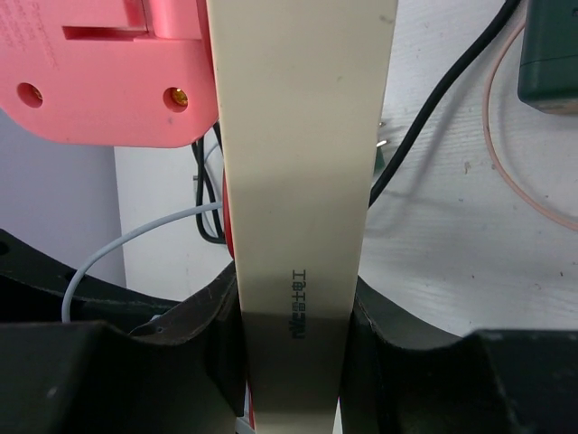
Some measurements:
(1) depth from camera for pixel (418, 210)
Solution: About 0.244 metres from the camera.
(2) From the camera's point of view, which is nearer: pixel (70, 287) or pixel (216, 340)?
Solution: Pixel (216, 340) is closest.
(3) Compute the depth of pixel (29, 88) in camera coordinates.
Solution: About 0.085 metres from the camera.
